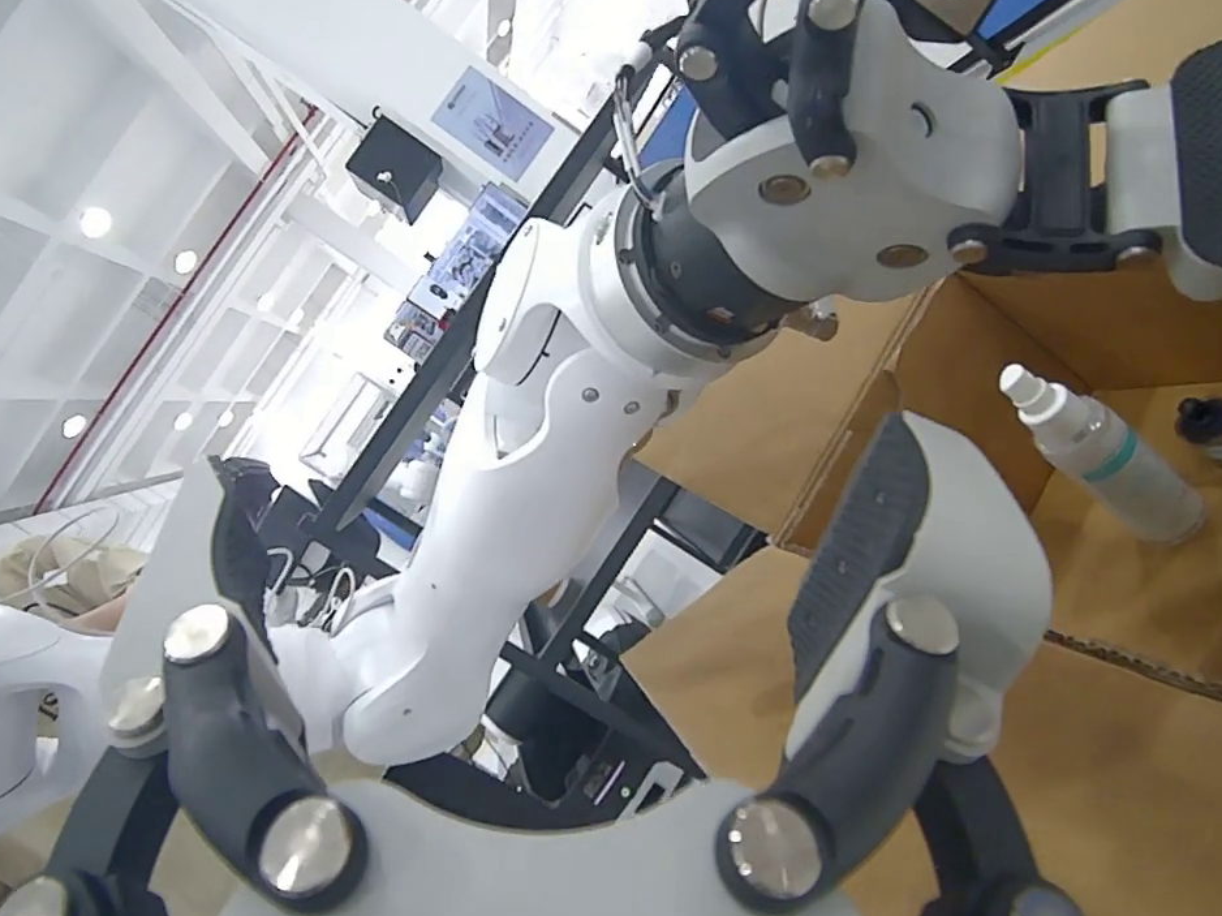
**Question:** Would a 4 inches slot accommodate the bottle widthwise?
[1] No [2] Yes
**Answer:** 2

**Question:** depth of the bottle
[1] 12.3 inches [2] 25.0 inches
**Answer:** 1

